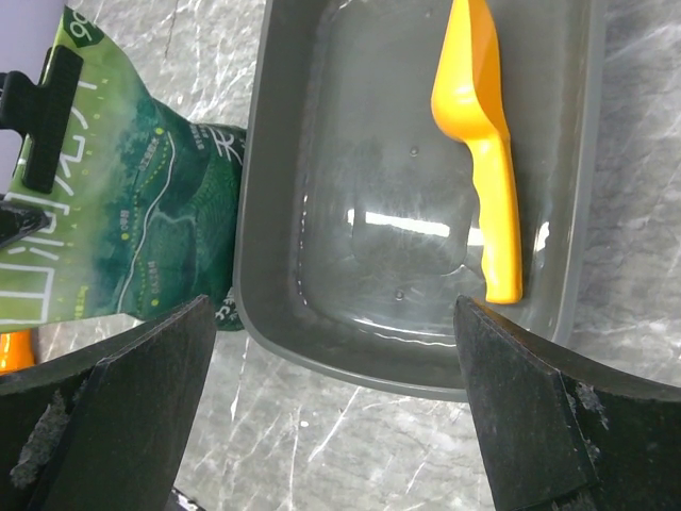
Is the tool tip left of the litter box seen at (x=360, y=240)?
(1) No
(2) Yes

2

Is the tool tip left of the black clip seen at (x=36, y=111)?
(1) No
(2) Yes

1

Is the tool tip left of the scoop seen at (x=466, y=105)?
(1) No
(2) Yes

2

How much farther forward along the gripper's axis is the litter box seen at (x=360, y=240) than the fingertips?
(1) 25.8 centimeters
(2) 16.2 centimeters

2

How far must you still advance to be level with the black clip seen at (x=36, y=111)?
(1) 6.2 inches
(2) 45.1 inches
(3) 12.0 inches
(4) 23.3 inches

1

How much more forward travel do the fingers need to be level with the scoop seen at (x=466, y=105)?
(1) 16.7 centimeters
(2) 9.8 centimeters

1

